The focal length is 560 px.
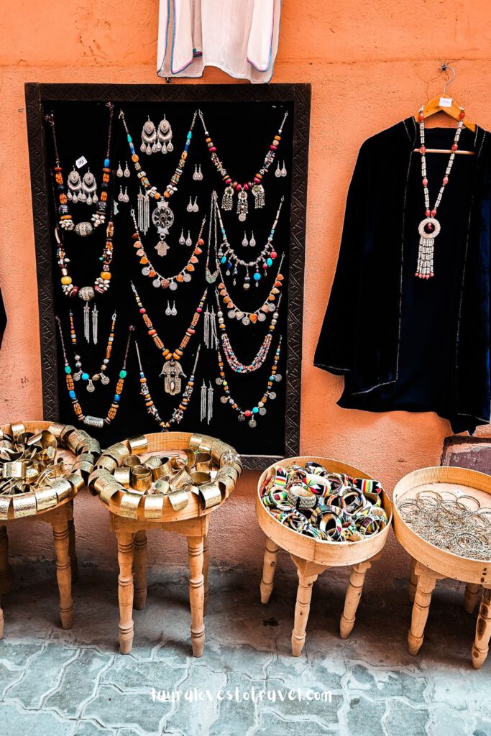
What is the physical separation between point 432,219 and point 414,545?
1210 millimetres

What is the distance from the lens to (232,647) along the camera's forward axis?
7.29ft

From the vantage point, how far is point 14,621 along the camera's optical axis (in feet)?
7.64

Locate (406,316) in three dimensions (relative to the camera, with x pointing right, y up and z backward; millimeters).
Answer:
(638, 204, -2217)

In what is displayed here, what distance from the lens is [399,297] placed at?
2.17m

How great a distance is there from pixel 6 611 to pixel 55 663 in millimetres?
406

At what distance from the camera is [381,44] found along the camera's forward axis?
6.87 ft

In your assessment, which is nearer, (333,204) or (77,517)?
(333,204)

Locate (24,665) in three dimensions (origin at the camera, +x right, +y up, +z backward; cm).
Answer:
(-84, -112, -211)

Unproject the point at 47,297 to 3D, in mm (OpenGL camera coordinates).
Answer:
(-834, 299, -2361)

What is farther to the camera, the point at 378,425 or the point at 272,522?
the point at 378,425

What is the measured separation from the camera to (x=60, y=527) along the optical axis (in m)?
2.17

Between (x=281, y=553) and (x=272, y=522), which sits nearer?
(x=272, y=522)

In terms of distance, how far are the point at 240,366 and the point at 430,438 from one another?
2.90 feet

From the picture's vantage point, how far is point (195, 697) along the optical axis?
78.4 inches

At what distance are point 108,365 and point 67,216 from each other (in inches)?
25.0

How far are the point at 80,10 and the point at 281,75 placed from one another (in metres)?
0.81

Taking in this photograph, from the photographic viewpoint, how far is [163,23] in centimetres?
202

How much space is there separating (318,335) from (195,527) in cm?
93

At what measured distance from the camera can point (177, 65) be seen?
204cm

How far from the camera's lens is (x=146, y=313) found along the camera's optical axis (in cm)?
236
